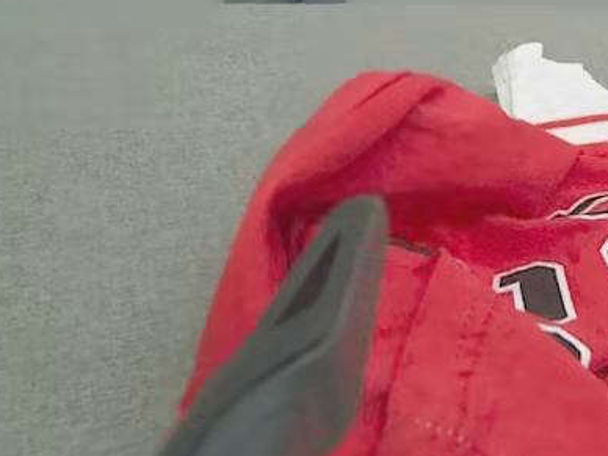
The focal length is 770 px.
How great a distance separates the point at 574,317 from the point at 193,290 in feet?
0.412

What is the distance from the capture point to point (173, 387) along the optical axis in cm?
25.2

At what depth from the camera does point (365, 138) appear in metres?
0.240

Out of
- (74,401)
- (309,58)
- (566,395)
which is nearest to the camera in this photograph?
(566,395)

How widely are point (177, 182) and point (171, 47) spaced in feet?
0.354

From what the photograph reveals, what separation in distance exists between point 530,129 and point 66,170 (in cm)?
17.3

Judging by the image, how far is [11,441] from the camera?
9.48 inches

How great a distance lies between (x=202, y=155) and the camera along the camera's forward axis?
330 millimetres

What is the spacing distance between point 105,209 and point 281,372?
23.6 centimetres

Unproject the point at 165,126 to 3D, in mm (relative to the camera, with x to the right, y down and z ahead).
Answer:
(-54, -43, 345)

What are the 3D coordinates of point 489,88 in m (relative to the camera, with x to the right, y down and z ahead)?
(0.090, -0.070, 0.376)

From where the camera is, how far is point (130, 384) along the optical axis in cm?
25.2

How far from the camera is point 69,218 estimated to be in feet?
0.994

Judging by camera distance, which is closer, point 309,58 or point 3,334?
point 3,334

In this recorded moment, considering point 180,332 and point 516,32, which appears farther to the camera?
point 516,32

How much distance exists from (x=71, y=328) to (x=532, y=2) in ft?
2.226

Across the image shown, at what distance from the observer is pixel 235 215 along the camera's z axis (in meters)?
0.303

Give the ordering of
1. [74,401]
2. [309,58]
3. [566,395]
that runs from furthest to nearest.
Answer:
[309,58] > [74,401] > [566,395]

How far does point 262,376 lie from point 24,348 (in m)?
0.198

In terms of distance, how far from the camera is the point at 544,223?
265mm

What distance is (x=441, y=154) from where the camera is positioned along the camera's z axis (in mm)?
258

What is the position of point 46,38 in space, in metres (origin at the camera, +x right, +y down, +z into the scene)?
(-0.115, -0.089, 0.401)

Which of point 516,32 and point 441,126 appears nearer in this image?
point 441,126
